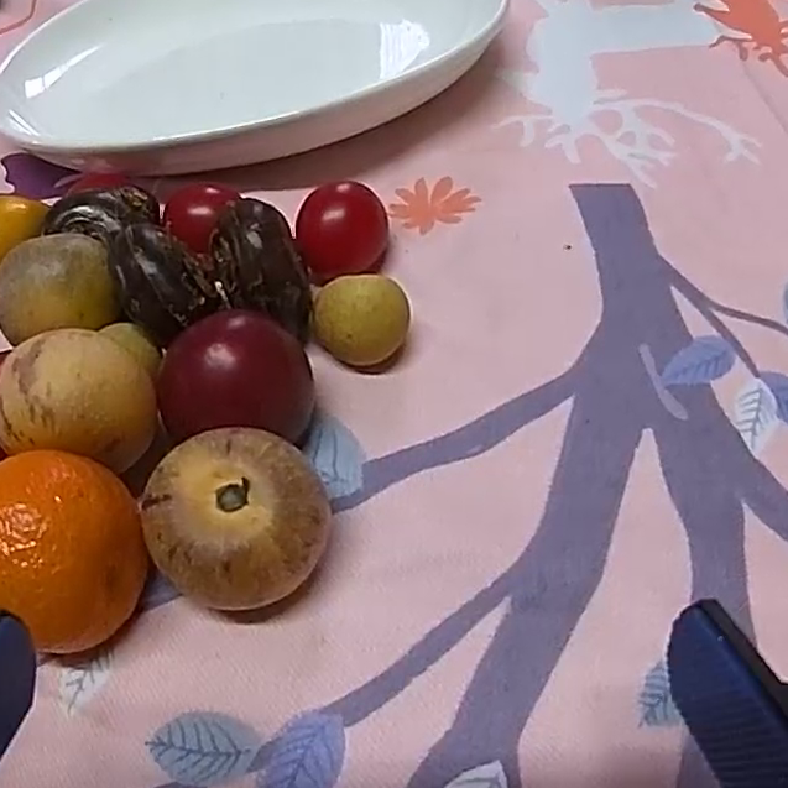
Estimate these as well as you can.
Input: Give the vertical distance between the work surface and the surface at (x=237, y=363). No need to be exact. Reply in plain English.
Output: It's 1 inch up.
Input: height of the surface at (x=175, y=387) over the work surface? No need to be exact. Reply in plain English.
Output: Its height is 1 inch.
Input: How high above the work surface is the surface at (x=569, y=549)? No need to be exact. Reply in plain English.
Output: It's 0 inches up.
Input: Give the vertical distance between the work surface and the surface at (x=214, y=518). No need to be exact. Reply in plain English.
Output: Its height is 1 inch.
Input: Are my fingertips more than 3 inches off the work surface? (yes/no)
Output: No.
